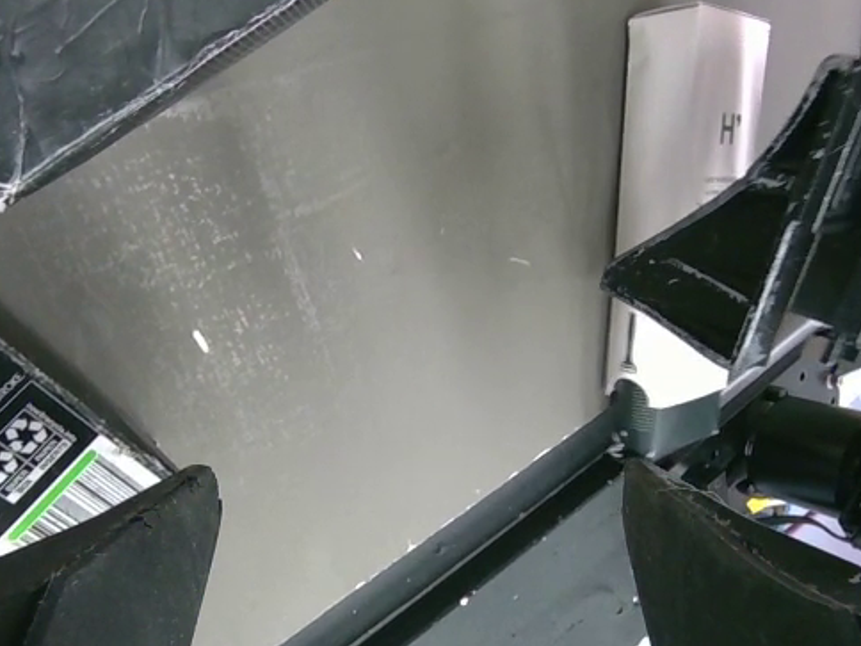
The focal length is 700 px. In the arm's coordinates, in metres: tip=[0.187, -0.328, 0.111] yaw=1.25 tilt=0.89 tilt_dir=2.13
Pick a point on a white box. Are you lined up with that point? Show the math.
White box: at (698, 56)
Going straight down, the gripper lands at: (233, 395)
Offset right in the picture ~ 0.182 m
Offset up in the picture ~ 0.118 m
Picture right, in the arm's axes = (cos(yaw), sin(yaw)) = (cos(1.25), sin(1.25)) = (0.315, 0.949)
Picture up, in the arm's axes = (-sin(yaw), cos(yaw)) = (-0.949, 0.315)
Move = offset right * picture right + offset up * picture up = 0.182 * (0.315, 0.949) + 0.118 * (-0.949, 0.315) = (-0.055, 0.210) m
Target = tip + move = (0.187, -0.328) + (-0.055, 0.210) = (0.132, -0.118) m
Distance to move = sqrt((-0.055)**2 + 0.210**2) = 0.217 m
Lined up (within 0.02 m)? 0.217 >= 0.02, so no
